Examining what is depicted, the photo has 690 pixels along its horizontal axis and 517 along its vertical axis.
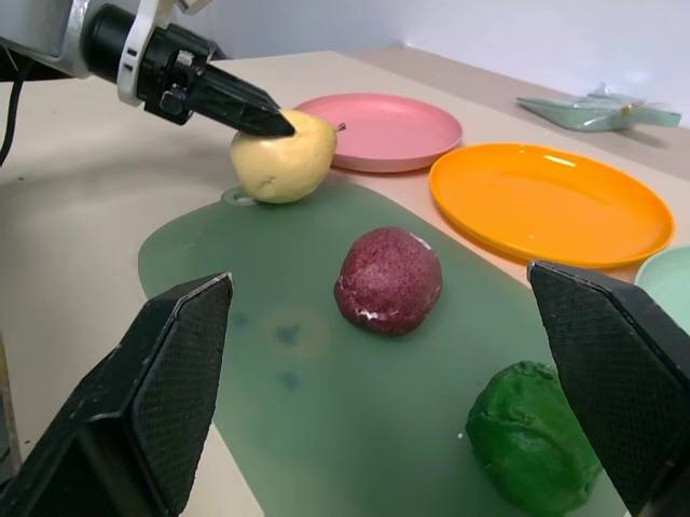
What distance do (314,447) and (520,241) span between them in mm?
223

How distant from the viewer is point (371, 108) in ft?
1.72

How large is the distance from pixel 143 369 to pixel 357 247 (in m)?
0.18

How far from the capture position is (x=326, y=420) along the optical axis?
204mm

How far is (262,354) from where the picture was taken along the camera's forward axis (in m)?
0.23

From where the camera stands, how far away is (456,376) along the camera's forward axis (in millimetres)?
228

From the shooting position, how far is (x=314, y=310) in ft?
0.85

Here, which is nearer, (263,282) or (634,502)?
(634,502)

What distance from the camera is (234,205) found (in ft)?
1.15

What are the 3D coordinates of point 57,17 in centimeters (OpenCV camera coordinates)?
(-16.9, -14.4, 25.0)

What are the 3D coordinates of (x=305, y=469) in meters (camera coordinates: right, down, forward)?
(-0.015, 0.093, 0.184)

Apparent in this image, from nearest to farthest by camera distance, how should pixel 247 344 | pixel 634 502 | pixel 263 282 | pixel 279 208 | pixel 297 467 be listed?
pixel 634 502, pixel 297 467, pixel 247 344, pixel 263 282, pixel 279 208

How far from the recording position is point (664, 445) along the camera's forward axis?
0.198 feet

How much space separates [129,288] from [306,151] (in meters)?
0.15

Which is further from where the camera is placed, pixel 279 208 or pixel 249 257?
pixel 279 208

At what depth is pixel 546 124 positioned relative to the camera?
1.795 ft

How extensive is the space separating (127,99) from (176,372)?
279 millimetres

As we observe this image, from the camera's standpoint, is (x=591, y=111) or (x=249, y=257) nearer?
(x=249, y=257)

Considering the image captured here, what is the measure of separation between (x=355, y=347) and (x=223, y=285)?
157 millimetres

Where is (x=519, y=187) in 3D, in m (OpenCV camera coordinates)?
(0.167, -0.065, 0.395)

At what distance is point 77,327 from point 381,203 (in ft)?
0.79

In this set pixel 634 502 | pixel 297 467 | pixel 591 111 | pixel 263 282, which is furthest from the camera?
pixel 591 111

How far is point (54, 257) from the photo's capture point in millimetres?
290
